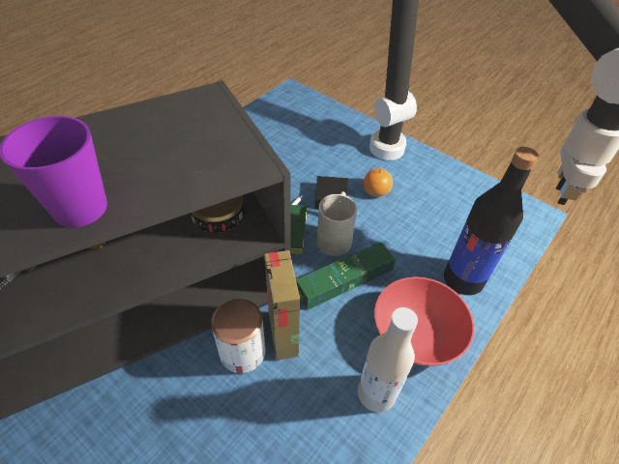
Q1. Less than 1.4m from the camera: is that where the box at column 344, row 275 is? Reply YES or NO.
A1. YES

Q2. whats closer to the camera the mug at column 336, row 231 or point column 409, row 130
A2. The mug at column 336, row 231

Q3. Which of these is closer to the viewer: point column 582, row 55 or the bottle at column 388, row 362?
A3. The bottle at column 388, row 362

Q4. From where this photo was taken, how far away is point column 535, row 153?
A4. 0.630m

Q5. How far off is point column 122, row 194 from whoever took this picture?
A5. 0.565m

